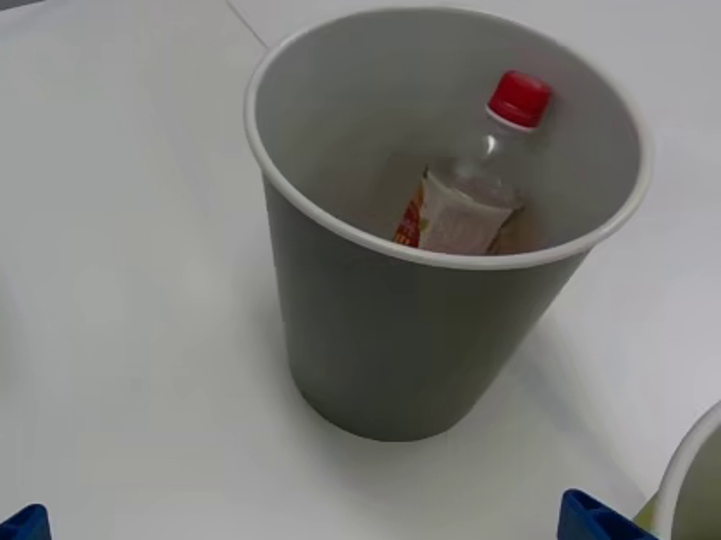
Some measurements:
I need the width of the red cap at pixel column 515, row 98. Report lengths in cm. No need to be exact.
3 cm
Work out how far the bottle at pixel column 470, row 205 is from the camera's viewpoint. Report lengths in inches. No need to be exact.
16 in
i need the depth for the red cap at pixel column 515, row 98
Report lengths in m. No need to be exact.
0.39 m
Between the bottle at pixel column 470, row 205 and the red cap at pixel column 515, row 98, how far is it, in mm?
65 mm
